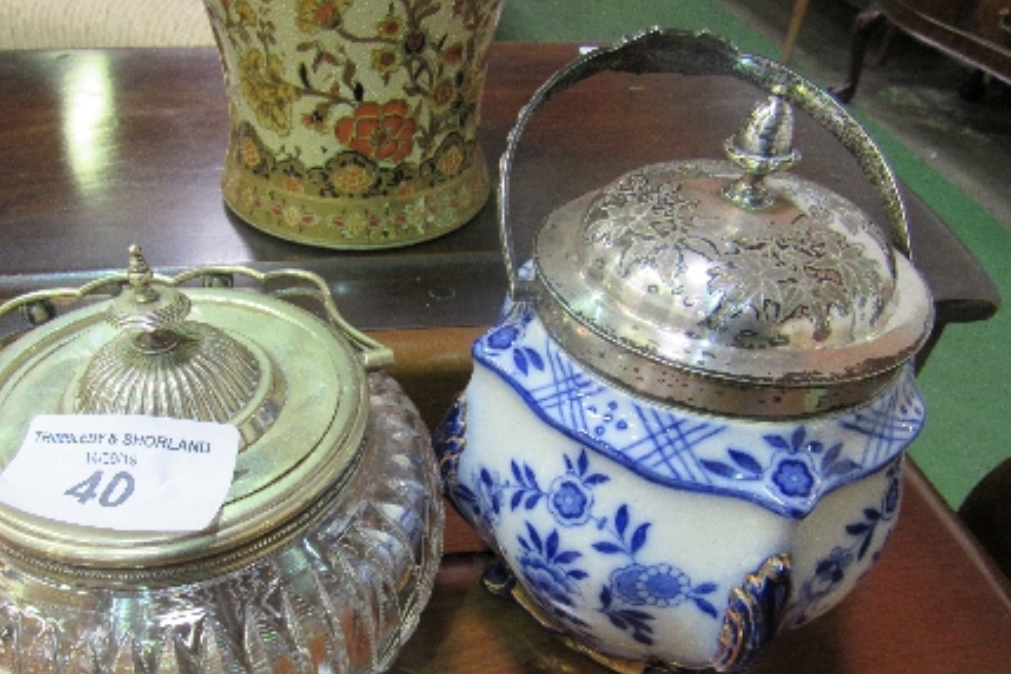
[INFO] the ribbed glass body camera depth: 417 mm
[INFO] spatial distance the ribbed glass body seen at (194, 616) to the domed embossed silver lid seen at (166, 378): 73 mm
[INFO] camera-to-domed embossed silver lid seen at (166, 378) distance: 422 mm
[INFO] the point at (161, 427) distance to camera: 414 mm
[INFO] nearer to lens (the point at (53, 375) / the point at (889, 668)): The point at (53, 375)
